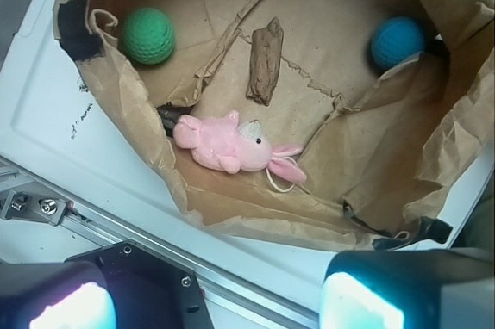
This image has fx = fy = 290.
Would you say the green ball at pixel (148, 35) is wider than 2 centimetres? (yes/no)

Yes

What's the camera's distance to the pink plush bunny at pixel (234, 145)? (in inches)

Close to 8.4 inches.

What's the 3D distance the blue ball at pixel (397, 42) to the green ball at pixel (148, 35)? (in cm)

About 18.0 centimetres.

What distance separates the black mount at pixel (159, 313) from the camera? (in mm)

It's 225 millimetres away.

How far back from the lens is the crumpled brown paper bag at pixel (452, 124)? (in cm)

Roughly 14.5 centimetres.

